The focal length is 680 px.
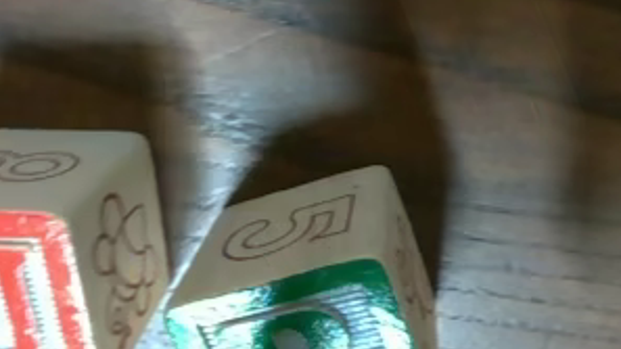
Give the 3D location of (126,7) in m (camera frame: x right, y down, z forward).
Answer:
(-0.026, -0.024, 0.105)

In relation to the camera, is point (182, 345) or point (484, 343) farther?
point (484, 343)

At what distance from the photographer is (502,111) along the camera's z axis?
10.3 centimetres

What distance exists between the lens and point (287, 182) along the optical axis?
0.367ft

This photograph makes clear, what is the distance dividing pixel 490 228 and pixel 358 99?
3.1 centimetres

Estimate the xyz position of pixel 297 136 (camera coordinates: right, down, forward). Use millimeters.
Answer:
(-2, -6, 109)

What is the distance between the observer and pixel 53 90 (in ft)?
0.36

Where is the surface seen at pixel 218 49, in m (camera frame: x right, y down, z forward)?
(-0.013, -0.019, 0.105)

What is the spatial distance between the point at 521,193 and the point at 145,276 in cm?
6.1

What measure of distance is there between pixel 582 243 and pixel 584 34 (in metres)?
0.04

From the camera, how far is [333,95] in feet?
0.34

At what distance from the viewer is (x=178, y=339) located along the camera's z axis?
0.09m

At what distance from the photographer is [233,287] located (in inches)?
3.50

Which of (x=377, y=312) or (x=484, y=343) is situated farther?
(x=484, y=343)

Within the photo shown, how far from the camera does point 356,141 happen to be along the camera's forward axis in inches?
4.23

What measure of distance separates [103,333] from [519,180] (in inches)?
2.60

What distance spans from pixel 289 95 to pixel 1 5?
0.04 m

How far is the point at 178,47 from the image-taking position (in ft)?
0.35

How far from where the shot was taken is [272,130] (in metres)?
0.11
